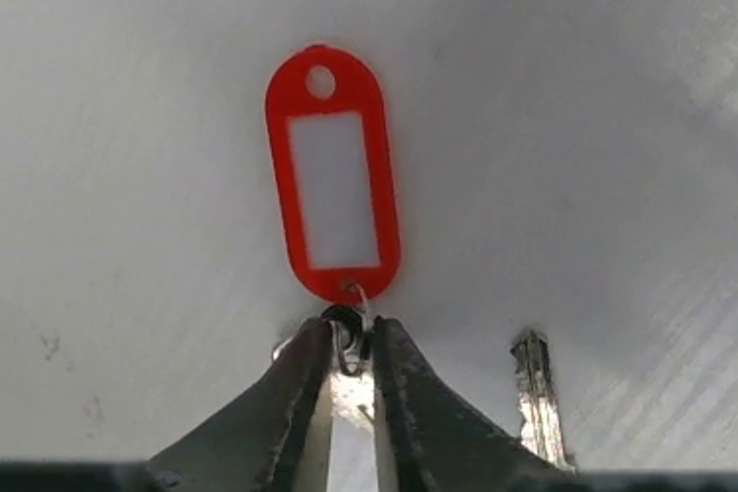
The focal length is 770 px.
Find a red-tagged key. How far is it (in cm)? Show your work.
Location: (331, 174)
Opposite edges: (316, 45), (350, 303)
Span in the image = sqrt((350 - 316)**2 + (303 - 45)**2) = 260 px
Physical span ~ 4.9 cm
Depth = focal length * physical span / span in the image = 770 * 4.9 / 260 = 14.5 cm
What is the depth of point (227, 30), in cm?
14.1
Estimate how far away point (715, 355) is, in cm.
13.5
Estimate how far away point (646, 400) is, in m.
0.14
